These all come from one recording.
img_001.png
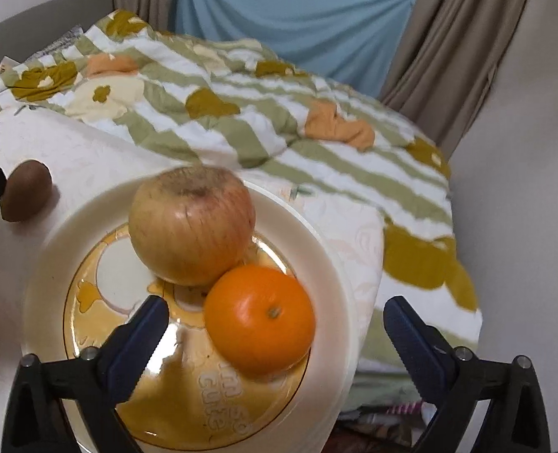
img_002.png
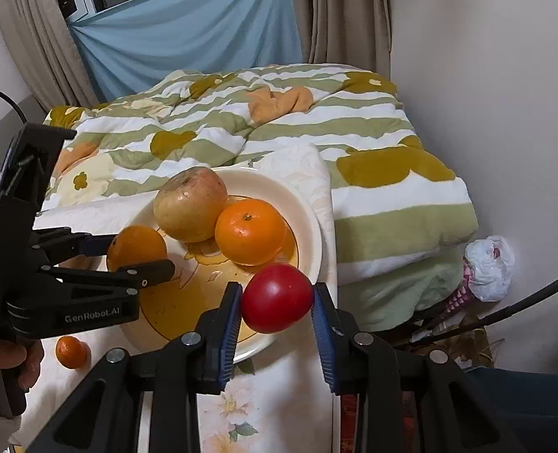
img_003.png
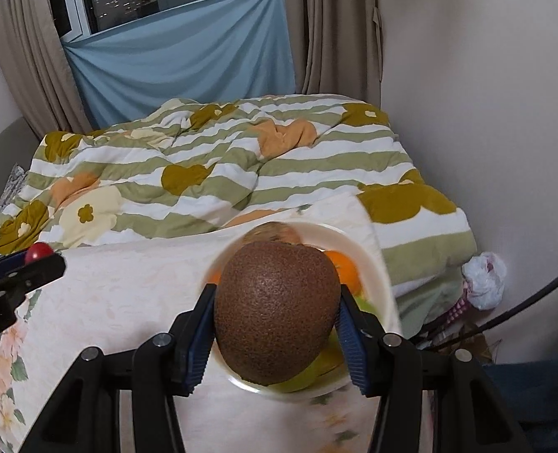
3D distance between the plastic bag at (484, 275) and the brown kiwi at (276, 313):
70.1cm
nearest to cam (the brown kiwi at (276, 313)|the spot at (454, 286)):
the brown kiwi at (276, 313)
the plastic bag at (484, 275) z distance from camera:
50.7cm
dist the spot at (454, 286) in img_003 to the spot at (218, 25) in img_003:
149.5cm
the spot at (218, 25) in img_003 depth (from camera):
99.7cm
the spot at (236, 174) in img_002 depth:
26.0cm
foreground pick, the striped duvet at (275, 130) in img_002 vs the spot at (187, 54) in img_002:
the striped duvet at (275, 130) in img_002
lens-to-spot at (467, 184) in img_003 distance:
62.7cm
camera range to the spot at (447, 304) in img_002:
56.5cm
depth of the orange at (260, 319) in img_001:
10.7cm
